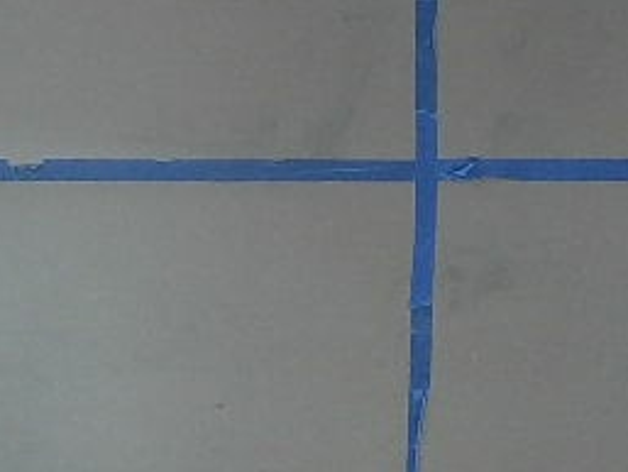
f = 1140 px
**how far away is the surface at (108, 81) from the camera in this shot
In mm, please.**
509 millimetres

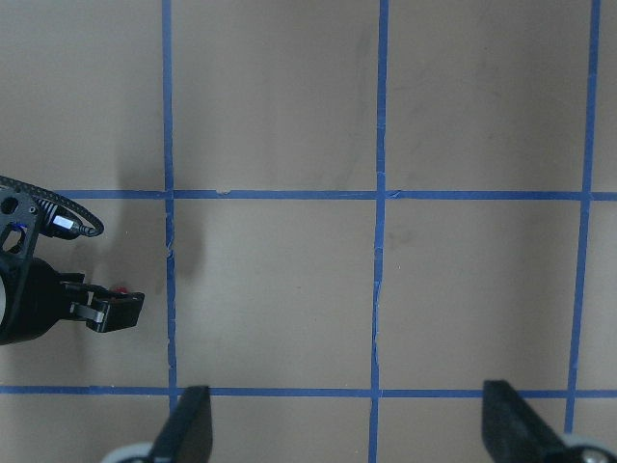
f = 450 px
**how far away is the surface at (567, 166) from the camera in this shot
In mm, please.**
511 millimetres

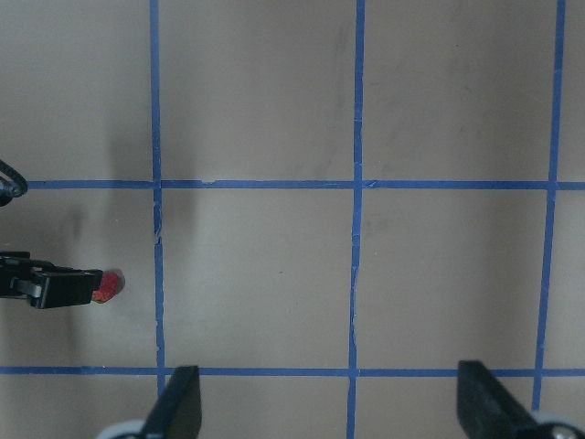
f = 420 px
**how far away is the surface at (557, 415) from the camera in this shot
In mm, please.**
546 millimetres

